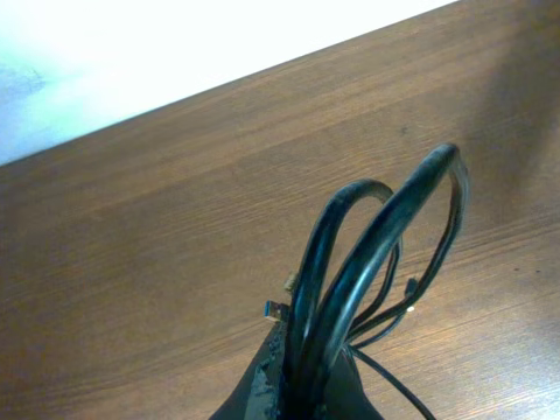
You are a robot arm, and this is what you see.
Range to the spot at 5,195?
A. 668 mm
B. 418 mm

A.

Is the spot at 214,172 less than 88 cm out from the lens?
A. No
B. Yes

B.

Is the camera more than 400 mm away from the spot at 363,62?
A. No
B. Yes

B.

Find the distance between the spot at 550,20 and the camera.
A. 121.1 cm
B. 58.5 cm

B.

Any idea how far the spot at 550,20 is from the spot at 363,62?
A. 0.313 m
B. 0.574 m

A.

